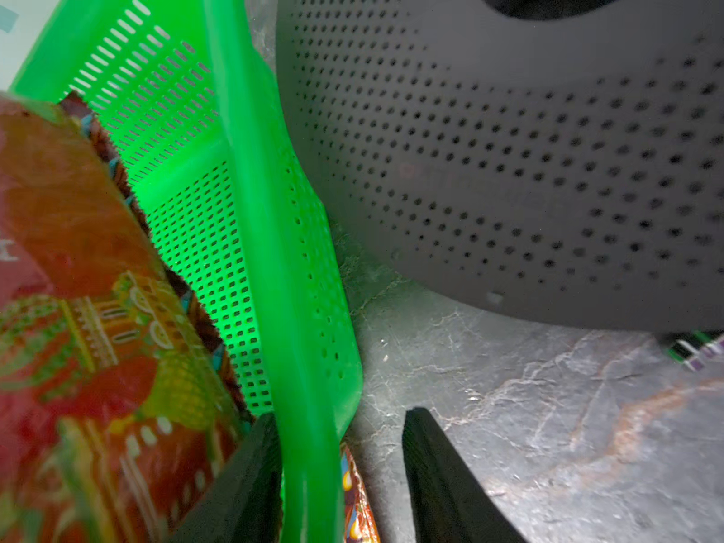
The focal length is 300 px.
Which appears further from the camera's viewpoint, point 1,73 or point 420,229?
point 1,73

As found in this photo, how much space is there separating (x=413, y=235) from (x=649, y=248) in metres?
0.05

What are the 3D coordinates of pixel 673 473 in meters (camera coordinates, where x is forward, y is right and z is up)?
(0.118, 0.112, -0.068)

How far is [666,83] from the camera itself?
0.233ft

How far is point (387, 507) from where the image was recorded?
16.5 cm

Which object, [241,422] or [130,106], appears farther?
[130,106]

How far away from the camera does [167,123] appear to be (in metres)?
0.20

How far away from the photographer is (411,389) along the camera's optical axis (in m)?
0.16

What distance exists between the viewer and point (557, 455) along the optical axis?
13.3cm

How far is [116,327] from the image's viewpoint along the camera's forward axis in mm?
79

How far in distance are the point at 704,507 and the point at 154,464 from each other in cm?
17.6

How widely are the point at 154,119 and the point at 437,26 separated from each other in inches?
7.56

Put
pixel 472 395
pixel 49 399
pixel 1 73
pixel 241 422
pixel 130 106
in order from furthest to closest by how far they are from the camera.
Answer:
pixel 1 73, pixel 130 106, pixel 472 395, pixel 241 422, pixel 49 399

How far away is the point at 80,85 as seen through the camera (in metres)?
0.17

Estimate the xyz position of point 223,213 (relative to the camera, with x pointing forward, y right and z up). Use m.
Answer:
(0.209, -0.099, 0.038)

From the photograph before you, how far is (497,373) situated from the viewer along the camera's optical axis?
144mm

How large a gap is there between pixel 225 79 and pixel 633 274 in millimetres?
114
